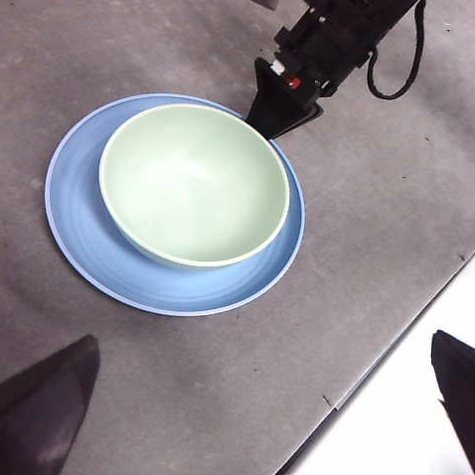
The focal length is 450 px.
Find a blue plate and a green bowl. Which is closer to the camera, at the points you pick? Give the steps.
Blue plate: at (90, 240), depth ≈ 35.7 cm
Green bowl: at (196, 192), depth ≈ 40.0 cm
Depths: 35.7 < 40.0
Answer: blue plate
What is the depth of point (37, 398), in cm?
9.4
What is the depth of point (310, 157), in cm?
47.4
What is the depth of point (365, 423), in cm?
35.1
